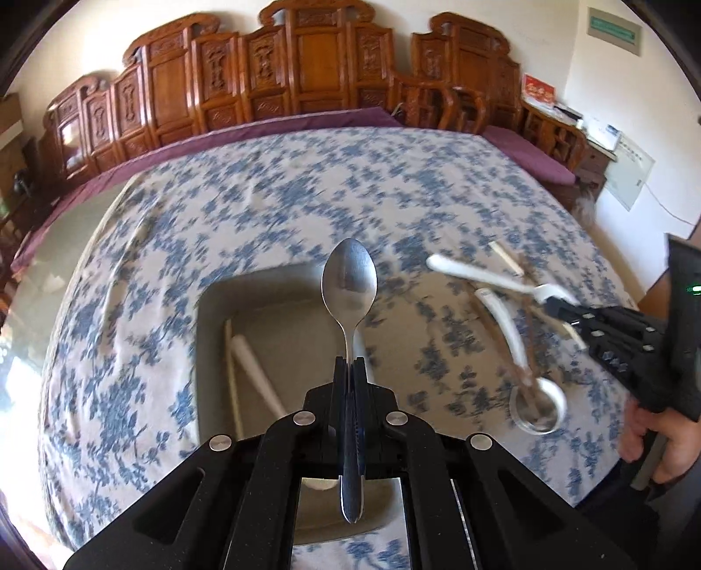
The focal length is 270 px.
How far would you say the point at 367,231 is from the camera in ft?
1.10

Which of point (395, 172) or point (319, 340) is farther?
point (395, 172)

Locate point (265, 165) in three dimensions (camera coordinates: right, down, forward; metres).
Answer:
(-0.160, -0.251, 0.449)

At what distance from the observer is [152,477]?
150mm

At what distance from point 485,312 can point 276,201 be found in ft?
1.05

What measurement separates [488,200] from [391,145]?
24.8 cm

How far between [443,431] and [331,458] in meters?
0.17

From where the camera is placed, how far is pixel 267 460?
0.06 meters

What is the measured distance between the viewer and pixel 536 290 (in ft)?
0.68

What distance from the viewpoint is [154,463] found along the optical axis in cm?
15.9

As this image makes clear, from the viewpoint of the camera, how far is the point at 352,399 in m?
0.10

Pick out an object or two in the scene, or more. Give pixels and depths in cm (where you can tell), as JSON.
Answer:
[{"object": "metal spoon", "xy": [349, 280]}, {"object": "white utensil", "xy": [258, 372], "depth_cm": 21.4}, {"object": "grey utensil bin", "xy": [219, 307], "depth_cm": 22.5}, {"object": "metal ladle bowl", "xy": [536, 405], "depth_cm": 20.3}]

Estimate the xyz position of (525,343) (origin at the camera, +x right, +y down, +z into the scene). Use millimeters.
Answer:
(190, 49, 245)

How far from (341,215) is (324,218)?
0.080 ft

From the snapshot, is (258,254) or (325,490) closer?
(325,490)

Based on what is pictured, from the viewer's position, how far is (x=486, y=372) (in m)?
0.23

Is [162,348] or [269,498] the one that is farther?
[162,348]

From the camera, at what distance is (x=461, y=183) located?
0.43 meters
